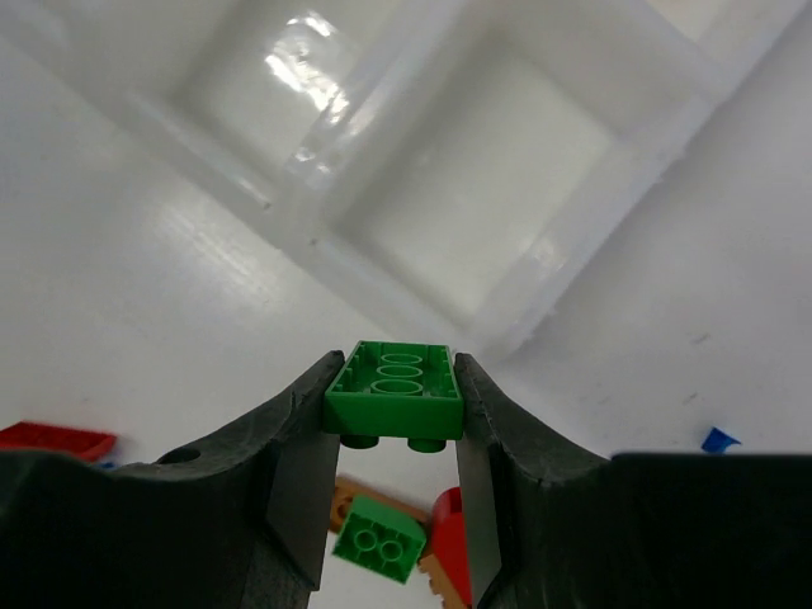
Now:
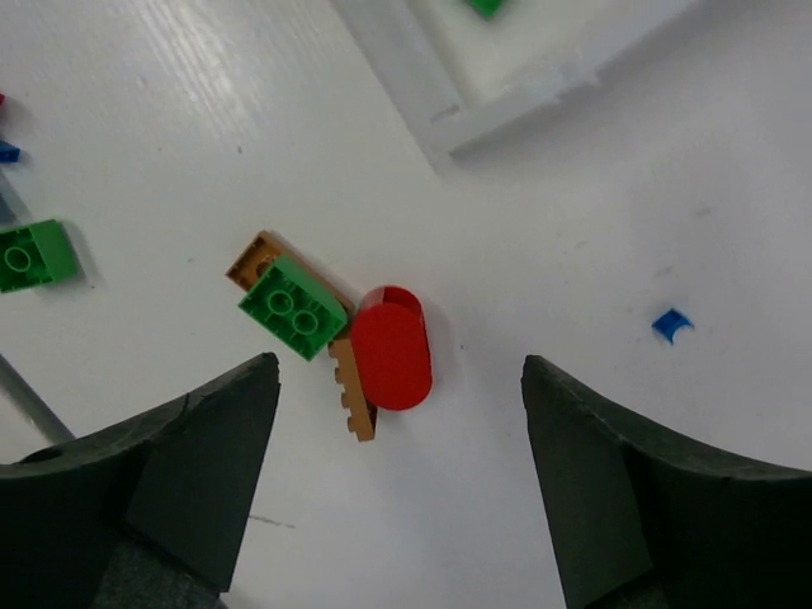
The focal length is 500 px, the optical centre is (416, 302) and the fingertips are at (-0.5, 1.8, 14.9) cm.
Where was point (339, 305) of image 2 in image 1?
[415, 523]
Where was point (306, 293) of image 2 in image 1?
[384, 526]
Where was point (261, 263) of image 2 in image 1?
[341, 505]
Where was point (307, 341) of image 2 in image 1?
[398, 566]
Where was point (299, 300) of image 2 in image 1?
[380, 532]
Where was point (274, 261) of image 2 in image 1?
[352, 504]
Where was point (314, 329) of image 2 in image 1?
[400, 554]
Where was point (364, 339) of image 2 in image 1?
[446, 547]
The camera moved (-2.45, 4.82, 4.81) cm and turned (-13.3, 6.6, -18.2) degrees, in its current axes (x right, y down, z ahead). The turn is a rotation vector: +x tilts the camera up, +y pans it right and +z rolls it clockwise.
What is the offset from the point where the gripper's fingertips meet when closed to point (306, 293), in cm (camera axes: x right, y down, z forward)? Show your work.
In image 1: (384, 526)
Lens distortion: small
Without the rotation = (384, 526) rotated by (13.3, -6.6, 18.2) degrees = (283, 374)
Disparity in y = 374 - 293 = 81 px
Pixels from centre = 374 - 302 = 72 px
Depth = (focal length × move down - pixels from centre × move ahead) / disparity = (500 × 4.82 - 72 × 4.81) / 81 = (2410 - 346.32) / 81 = 2063.68 / 81 = 25.5 cm
Right of the camera = (x - centre x) × depth / focal length = (306 - 416) × 25.5 / 500 = -5.6 cm
Down from the camera = (y - centre y) × depth / focal length = (293 - 302) × 25.5 / 500 = -0.5 cm
From the fingertips = (right, down, depth) - fingertips = (-5.6, -0.5, 25.5) - (-0.5, 1.8, 14.9) = (-5.1, -2.3, 10.6) cm
Between the fingers? no
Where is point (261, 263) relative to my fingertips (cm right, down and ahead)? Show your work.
In image 1: (341, 505)
Lens distortion: small
Without the rotation = (341, 505) rotated by (13.3, -6.6, 18.2) degrees = (247, 344)
Disparity in y = 344 - 263 = 81 px
Pixels from centre = 344 - 302 = 42 px
Depth = (focal length × move down - pixels from centre × move ahead) / disparity = (500 × 4.82 - 42 × 4.81) / 81 = (2410 - 202.02) / 81 = 2207.98 / 81 = 27.3 cm
Right of the camera = (x - centre x) × depth / focal length = (261 - 416) × 27.3 / 500 = -8.5 cm
Down from the camera = (y - centre y) × depth / focal length = (263 - 302) × 27.3 / 500 = -2.1 cm
From the fingertips = (right, down, depth) - fingertips = (-8.5, -2.1, 27.3) - (-0.5, 1.8, 14.9) = (-8.0, -3.9, 12.4) cm
Between the fingers? no
